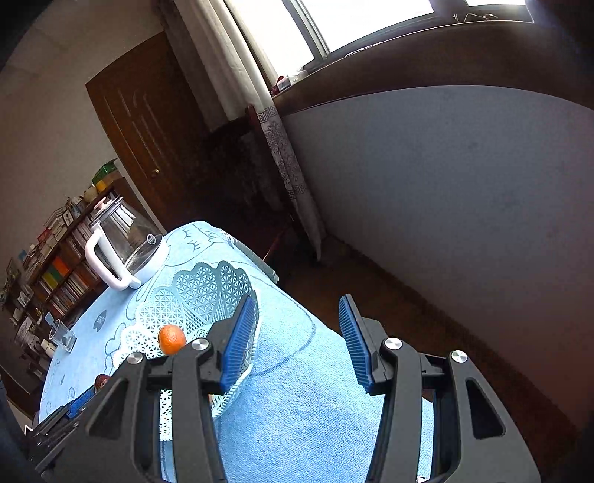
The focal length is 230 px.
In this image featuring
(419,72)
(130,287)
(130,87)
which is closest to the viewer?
(419,72)

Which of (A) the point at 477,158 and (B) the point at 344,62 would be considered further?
(B) the point at 344,62

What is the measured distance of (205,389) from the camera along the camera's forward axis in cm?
6.2

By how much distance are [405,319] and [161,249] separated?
2.916 ft

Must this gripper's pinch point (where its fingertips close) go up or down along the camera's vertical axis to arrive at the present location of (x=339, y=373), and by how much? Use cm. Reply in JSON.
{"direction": "down", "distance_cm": 6.6}

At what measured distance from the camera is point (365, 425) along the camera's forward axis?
113 millimetres

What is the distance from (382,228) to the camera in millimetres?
792

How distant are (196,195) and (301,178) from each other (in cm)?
111.4

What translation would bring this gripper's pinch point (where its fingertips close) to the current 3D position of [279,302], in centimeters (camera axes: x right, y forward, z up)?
(-1.8, 12.5, -3.1)

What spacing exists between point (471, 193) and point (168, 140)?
6.312ft

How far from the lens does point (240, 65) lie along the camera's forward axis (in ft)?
2.451

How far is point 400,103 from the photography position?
0.396 m

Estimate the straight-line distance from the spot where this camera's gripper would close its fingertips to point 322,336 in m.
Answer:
0.090

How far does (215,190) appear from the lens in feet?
5.965

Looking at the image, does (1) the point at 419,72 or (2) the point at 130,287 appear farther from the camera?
(2) the point at 130,287

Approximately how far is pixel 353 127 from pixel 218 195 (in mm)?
1495

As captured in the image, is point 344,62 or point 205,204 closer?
point 344,62

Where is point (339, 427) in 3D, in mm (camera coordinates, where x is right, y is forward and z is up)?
(31, 118, -127)

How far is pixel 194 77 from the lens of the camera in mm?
1121

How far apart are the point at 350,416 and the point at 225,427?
0.109 meters

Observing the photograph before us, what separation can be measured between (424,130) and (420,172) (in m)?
0.115

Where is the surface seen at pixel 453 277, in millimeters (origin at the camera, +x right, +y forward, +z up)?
(476, 555, -102)

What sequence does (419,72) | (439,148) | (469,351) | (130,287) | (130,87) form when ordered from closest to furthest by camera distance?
(419,72)
(439,148)
(130,287)
(469,351)
(130,87)

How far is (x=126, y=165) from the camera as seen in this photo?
55.56 inches

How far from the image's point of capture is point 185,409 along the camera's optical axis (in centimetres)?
4.6

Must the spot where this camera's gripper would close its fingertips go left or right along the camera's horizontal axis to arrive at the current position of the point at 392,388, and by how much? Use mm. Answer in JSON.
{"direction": "right", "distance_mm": 30}

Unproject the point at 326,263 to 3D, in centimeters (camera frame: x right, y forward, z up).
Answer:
(17.7, 126.4, -11.5)
